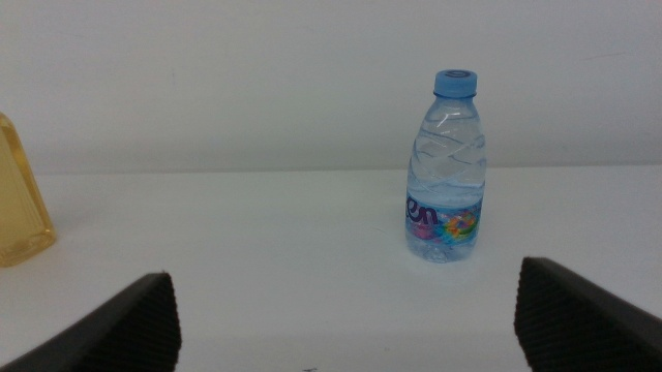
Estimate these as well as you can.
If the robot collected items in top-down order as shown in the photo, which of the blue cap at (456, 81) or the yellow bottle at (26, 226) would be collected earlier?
The blue cap
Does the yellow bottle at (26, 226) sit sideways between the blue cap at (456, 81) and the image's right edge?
No
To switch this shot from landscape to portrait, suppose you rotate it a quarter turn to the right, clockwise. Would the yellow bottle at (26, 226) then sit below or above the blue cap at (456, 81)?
Above
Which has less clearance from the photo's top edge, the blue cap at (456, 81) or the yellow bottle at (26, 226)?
The blue cap
